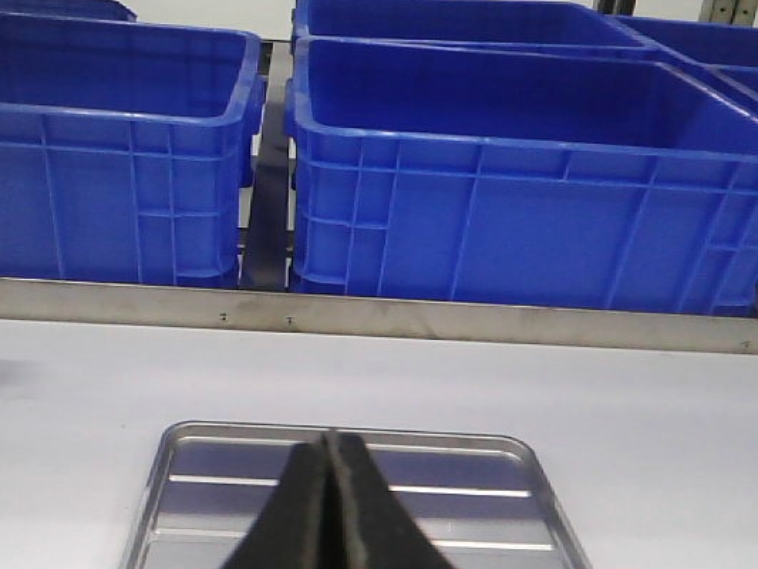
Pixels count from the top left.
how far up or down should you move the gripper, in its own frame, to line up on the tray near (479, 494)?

Go 18.6 cm down.

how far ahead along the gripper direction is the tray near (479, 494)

About 25.6 cm.

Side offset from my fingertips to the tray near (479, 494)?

Should be 9.3 cm right.

